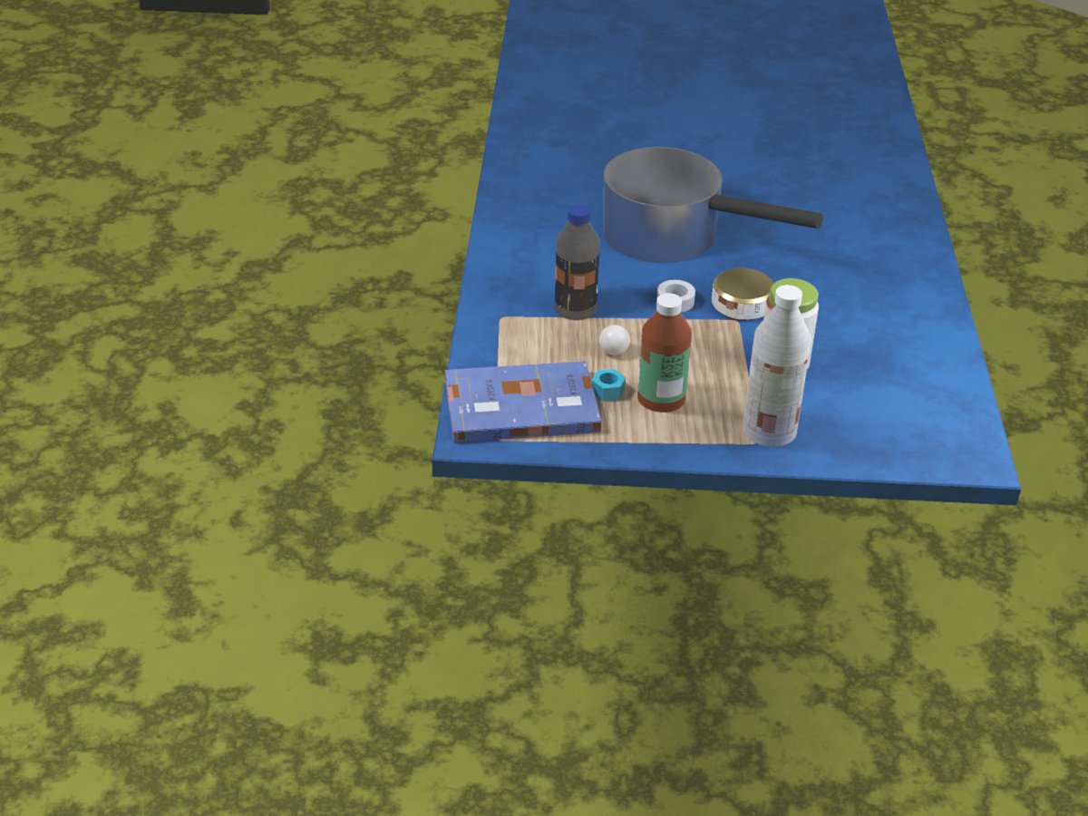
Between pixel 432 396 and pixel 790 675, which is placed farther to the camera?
pixel 432 396

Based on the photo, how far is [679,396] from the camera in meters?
1.952

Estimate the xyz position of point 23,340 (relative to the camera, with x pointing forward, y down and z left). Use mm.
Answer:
(3276, -142, 1097)

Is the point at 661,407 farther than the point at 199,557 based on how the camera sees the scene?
No

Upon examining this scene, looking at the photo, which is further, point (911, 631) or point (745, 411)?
point (911, 631)

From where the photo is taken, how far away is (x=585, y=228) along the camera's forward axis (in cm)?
204.0

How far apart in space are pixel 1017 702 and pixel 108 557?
1.584 meters

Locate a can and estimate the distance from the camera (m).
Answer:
(741, 294), 2.107 m

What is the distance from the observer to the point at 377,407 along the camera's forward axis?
3122 mm

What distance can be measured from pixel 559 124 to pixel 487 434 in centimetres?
81.5

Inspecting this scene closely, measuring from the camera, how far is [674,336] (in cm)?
189.3

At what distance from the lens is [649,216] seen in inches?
85.78

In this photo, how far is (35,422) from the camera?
3063mm

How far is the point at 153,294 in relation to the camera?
11.215ft

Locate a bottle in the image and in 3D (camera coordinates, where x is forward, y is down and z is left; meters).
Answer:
(577, 266), at (2.057, -0.188, -0.044)

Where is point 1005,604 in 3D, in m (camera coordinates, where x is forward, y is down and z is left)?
(2.724, 0.344, -0.807)

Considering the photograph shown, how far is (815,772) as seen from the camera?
2.430 metres

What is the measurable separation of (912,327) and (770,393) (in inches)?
13.94

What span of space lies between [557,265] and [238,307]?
147.2cm
